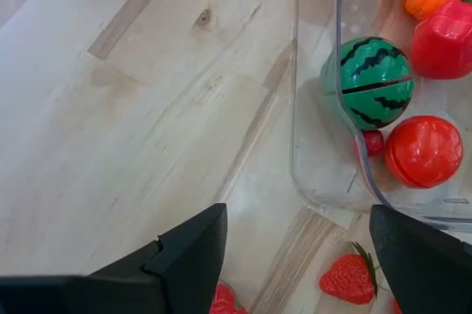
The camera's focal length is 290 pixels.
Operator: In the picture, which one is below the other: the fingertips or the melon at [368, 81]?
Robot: the fingertips
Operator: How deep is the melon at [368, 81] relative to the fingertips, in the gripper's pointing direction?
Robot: 9.3 cm
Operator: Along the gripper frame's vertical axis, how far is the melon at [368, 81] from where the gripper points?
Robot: 4.2 cm up
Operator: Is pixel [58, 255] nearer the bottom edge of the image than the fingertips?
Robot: yes
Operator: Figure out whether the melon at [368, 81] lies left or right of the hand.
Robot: right
